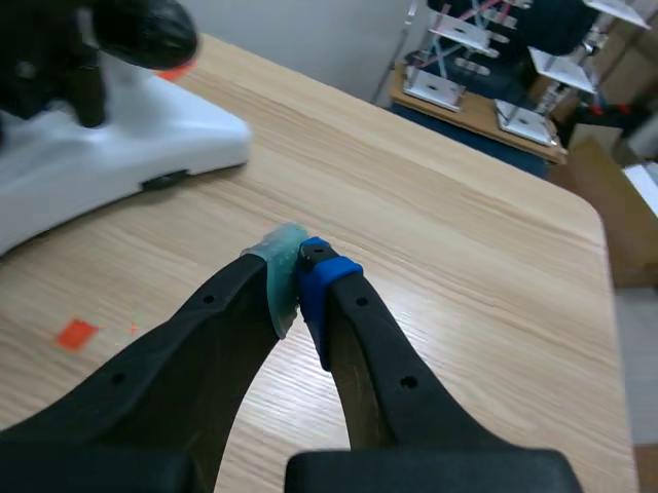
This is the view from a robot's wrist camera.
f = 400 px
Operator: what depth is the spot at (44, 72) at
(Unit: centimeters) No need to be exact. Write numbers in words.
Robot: Twenty-four centimetres
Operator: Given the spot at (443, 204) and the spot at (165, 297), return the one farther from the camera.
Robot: The spot at (443, 204)
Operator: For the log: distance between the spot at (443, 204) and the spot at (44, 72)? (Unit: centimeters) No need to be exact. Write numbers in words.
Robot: Thirty-six centimetres
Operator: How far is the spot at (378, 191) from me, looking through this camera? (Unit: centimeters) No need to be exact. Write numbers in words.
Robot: Forty-three centimetres
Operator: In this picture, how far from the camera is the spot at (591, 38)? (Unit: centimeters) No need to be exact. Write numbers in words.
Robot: One hundred eleven centimetres
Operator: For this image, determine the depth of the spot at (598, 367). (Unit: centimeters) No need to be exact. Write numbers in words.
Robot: Thirty-seven centimetres
